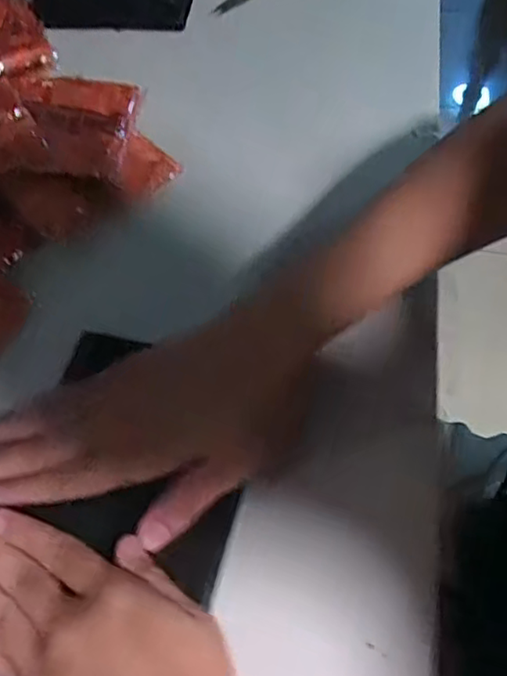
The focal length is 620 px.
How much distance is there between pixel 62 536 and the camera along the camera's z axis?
324 millimetres

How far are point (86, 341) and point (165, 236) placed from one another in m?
0.102

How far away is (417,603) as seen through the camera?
0.318 meters

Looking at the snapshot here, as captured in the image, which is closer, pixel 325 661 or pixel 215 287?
pixel 325 661

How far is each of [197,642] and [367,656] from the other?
0.285ft

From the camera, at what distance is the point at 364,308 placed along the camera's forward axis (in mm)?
385

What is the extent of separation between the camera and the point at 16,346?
40.9 cm

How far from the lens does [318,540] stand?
33.0 cm

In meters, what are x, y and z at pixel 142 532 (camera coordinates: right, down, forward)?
(-0.057, 0.100, 0.329)

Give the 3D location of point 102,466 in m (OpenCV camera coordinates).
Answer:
(-0.082, 0.069, 0.345)

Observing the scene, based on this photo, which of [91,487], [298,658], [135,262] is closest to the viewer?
[298,658]

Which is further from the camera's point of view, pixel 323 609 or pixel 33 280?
pixel 33 280

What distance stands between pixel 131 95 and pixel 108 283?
0.189 m

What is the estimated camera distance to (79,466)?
347mm

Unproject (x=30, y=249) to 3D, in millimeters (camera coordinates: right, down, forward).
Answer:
(-157, -62, 434)

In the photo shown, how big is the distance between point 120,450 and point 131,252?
153 millimetres

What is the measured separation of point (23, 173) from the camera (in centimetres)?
44.7

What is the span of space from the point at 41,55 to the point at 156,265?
0.757 feet

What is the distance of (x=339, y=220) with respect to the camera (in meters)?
0.423

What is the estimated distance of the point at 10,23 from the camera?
52.8 cm

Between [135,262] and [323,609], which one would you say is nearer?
[323,609]

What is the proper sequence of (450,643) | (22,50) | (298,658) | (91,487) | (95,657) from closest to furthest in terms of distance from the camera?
1. (95,657)
2. (298,658)
3. (91,487)
4. (450,643)
5. (22,50)

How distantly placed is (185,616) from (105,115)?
37.4cm
